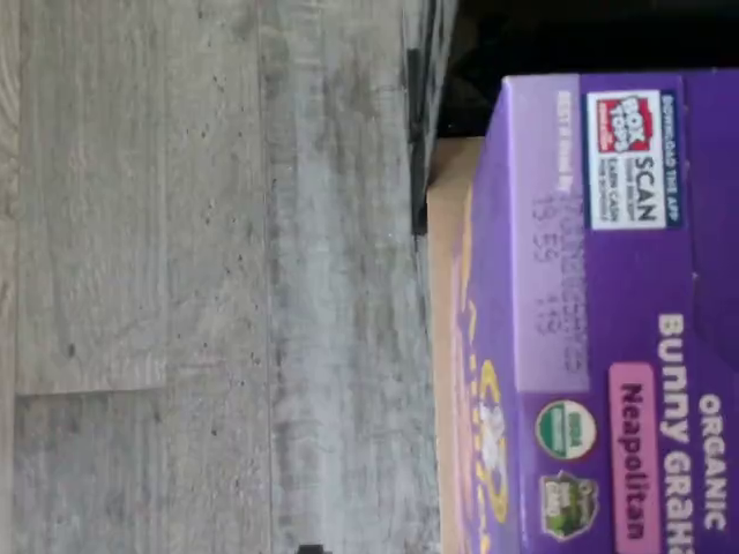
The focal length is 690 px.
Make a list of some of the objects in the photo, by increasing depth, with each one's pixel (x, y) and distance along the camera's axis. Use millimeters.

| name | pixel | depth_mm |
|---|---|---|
| purple cracker box | [596, 291] | 120 |
| brown cardboard box | [454, 162] | 331 |

